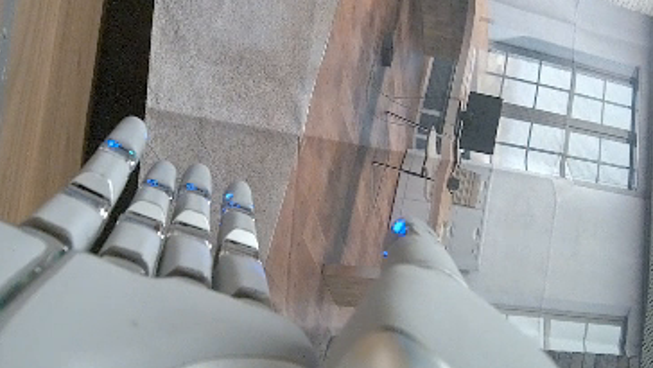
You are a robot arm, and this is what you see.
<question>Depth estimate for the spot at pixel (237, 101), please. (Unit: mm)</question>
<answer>482 mm.</answer>
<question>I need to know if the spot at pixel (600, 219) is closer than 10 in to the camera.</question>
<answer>No.</answer>
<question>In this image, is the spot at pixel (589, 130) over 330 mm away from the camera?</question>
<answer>Yes.</answer>
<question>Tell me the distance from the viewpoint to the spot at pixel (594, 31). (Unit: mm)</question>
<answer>678 mm.</answer>
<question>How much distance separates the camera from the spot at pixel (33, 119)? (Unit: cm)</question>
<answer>29 cm.</answer>
